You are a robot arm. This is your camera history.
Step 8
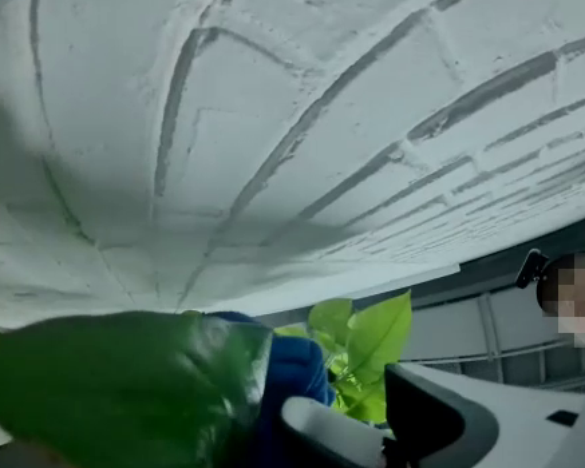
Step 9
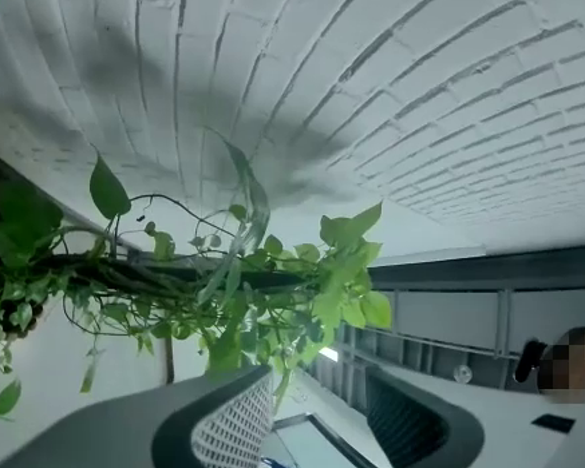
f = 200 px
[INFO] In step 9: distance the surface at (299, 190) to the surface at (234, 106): 387 mm
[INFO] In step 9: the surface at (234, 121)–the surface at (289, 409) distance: 4453 mm
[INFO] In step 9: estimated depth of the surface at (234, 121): 431 mm
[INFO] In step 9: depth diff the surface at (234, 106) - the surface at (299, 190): -344 mm
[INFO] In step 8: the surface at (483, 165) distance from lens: 154 mm
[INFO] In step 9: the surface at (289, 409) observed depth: 3027 mm
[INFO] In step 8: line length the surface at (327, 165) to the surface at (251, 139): 59 mm
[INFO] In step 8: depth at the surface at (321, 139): 125 mm
